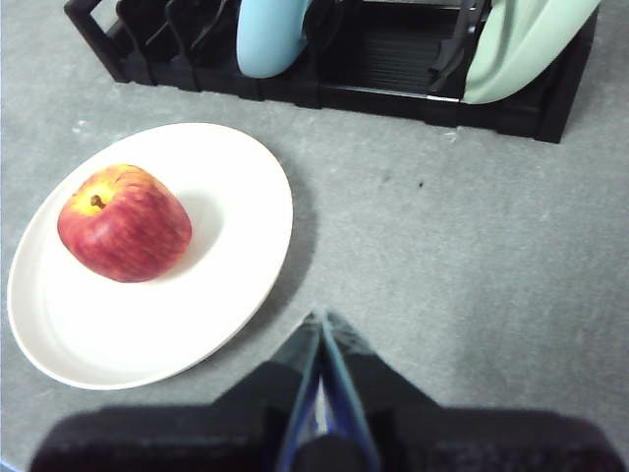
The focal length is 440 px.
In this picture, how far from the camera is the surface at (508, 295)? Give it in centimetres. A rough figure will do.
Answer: 26 centimetres
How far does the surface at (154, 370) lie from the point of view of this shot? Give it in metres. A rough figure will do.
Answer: 0.26 metres
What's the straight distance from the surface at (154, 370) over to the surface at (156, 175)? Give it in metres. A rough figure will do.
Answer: 0.16 metres
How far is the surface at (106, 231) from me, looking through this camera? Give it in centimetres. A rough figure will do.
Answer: 26 centimetres
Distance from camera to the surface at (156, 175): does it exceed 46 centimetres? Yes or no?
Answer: no
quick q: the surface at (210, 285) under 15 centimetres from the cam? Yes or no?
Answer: no
